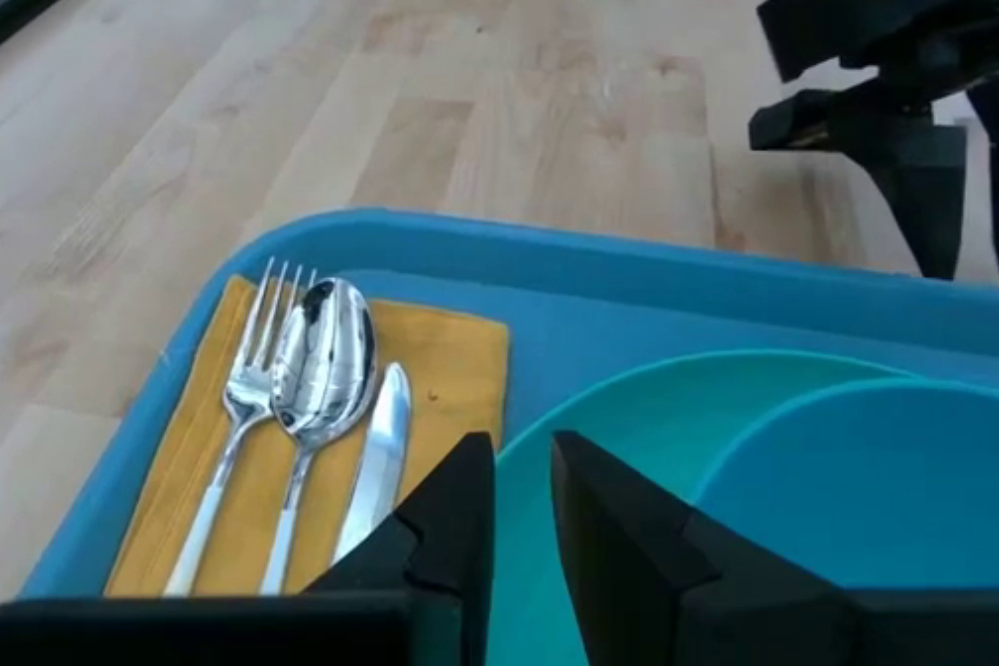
> If the camera swivels sideways, in which direction, left or right, is the utensil handle @ 280,554 lost before it is ever centred?
A: left
B: right
B: right
> If the image were cropped to keep only x < width / 2, would the part of the turquoise plate @ 684,415 be cut out?
A: no
B: yes
B: yes
